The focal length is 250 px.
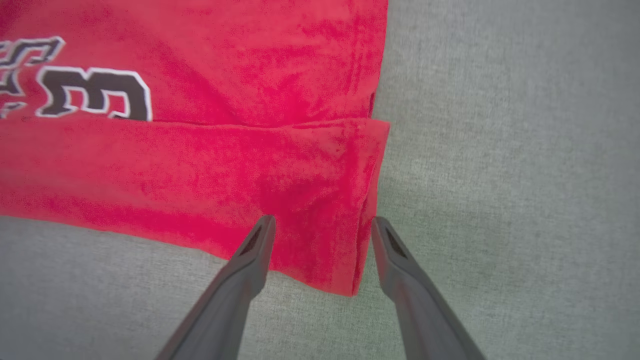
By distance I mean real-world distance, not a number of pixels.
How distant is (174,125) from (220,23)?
7.1 cm

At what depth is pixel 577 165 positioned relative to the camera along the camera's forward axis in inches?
5.80

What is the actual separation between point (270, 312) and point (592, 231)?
0.202 metres

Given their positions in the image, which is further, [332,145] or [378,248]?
[332,145]

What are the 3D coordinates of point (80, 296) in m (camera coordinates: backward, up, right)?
(-0.155, -0.077, -0.157)

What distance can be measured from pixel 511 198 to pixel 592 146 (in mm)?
67

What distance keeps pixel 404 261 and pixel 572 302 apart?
14.4cm

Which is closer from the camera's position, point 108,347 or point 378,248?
point 378,248

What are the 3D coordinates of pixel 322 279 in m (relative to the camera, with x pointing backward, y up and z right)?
(-0.137, -0.055, 0.002)

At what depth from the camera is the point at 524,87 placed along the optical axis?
0.153 meters

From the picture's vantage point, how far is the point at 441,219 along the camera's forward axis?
14.6 centimetres

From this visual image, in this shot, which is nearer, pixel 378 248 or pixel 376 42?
pixel 378 248

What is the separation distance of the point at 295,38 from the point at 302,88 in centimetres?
3.2

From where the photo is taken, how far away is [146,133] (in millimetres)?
144

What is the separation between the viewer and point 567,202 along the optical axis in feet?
0.476

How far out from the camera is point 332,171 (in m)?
0.134

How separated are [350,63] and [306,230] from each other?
10.2cm

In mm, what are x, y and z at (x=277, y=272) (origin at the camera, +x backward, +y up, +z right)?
(-149, -56, -25)

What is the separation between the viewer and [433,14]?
16.2 centimetres

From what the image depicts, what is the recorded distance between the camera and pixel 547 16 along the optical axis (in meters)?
0.162

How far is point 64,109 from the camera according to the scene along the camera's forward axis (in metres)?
0.158
